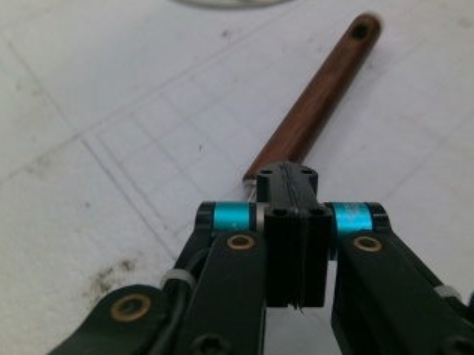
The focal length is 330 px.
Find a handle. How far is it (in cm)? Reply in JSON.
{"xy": [317, 101], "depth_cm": 14.9}
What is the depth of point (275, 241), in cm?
7.4
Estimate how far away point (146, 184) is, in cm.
14.5
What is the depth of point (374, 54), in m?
0.185
